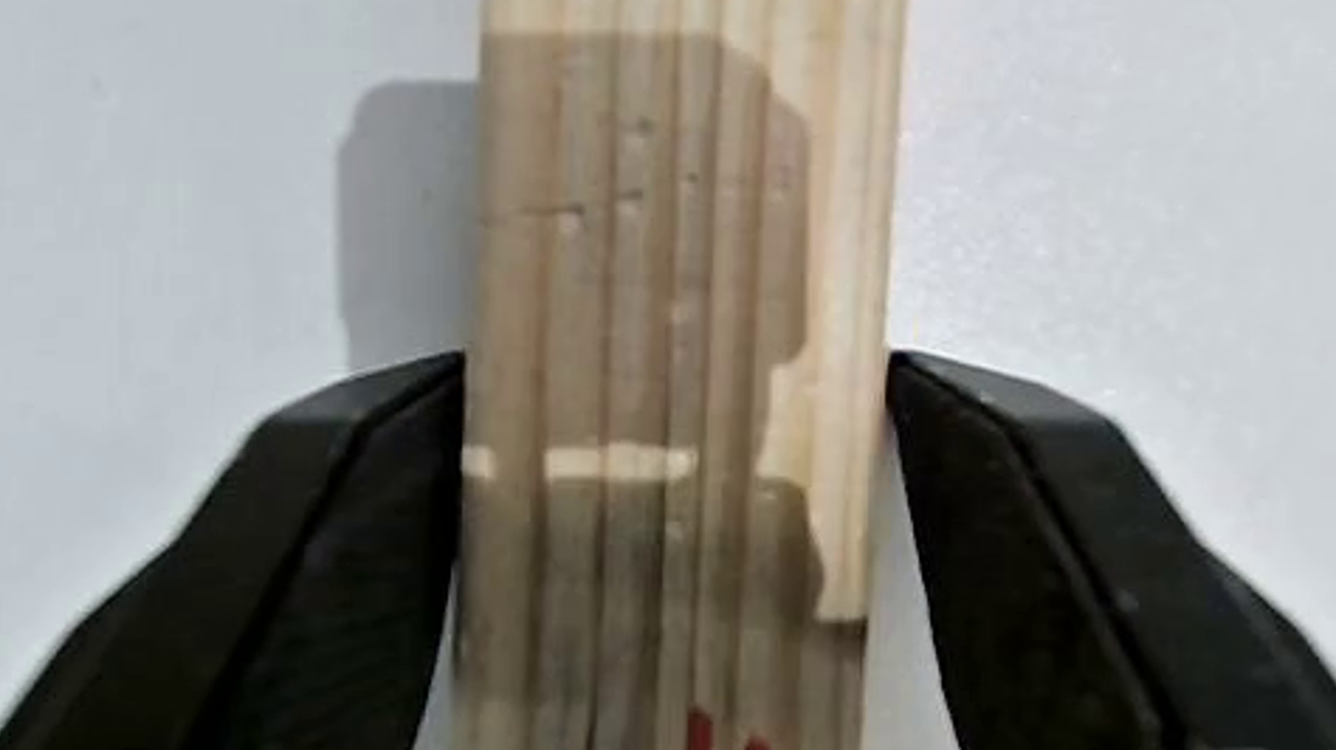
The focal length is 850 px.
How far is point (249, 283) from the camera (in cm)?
10.7
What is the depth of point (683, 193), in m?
0.084
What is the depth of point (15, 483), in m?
0.107
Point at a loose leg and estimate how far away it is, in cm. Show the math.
Location: (691, 102)
Edge pixels: (479, 264), (887, 281)
Apparent span = sqrt((887 - 479)**2 + (281 - 264)**2) = 408 px
Physical span ~ 4.1 cm
Distance = focal length * physical span / apparent span = 850 * 4.1 / 408 = 8.5 cm
